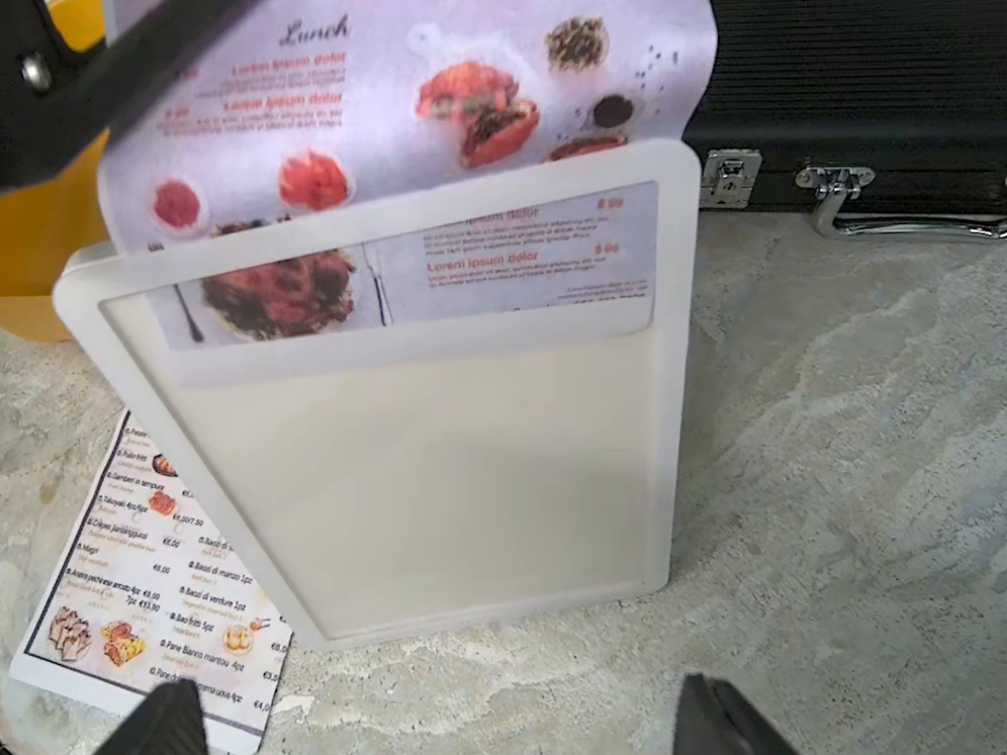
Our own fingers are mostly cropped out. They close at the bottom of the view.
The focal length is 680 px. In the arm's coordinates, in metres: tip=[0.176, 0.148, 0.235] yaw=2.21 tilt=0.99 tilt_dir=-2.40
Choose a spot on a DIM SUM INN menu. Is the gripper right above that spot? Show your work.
DIM SUM INN menu: at (154, 601)
Going straight down, the gripper lands at: (501, 744)
Offset right in the image ≈ -0.171 m
Offset up in the image ≈ 0.056 m
Image right, in the arm's axes = (cos(yaw), sin(yaw)) = (cos(2.21), sin(2.21)) = (-0.597, 0.803)
Image up, in the arm's axes = (-sin(yaw), cos(yaw)) = (-0.803, -0.597)
Move = offset right × image right + offset up × image up = -0.171 × (-0.597, 0.803) + 0.056 × (-0.803, -0.597) = (0.057, -0.171) m
Goal = tip + move = (0.176, 0.148) + (0.057, -0.171) = (0.233, -0.023) m
Length of the move = √(0.057² + (-0.171)²) = 0.180 m
Lined up (within 0.02 m)? 0.180 ≥ 0.02, so no
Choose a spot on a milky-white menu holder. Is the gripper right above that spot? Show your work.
Milky-white menu holder: at (450, 487)
Going straight down, the gripper lands at: (501, 744)
Offset right in the image ≈ -0.010 m
Offset up in the image ≈ 0.072 m
Image right, in the arm's axes = (cos(yaw), sin(yaw)) = (cos(2.21), sin(2.21)) = (-0.597, 0.803)
Image up, in the arm's axes = (-sin(yaw), cos(yaw)) = (-0.803, -0.597)
Move = offset right × image right + offset up × image up = -0.010 × (-0.597, 0.803) + 0.072 × (-0.803, -0.597) = (-0.052, -0.051) m
Goal = tip + move = (0.176, 0.148) + (-0.052, -0.051) = (0.124, 0.097) m
Length of the move = √((-0.052)² + (-0.051)²) = 0.073 m
Lined up (within 0.02 m)? 0.073 ≥ 0.02, so no
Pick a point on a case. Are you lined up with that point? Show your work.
Case: at (1003, 41)
Going straight down, the gripper lands at: (501, 744)
Offset right in the image ≈ 0.268 m
Offset up in the image ≈ 0.289 m
Image right, in the arm's axes = (cos(yaw), sin(yaw)) = (cos(2.21), sin(2.21)) = (-0.597, 0.803)
Image up, in the arm's axes = (-sin(yaw), cos(yaw)) = (-0.803, -0.597)
Move = offset right × image right + offset up × image up = 0.268 × (-0.597, 0.803) + 0.289 × (-0.803, -0.597) = (-0.392, 0.043) m
Goal = tip + move = (0.176, 0.148) + (-0.392, 0.043) = (-0.216, 0.191) m
Length of the move = √((-0.392)² + 0.043²) = 0.394 m
Lined up (within 0.02 m)? 0.394 ≥ 0.02, so no
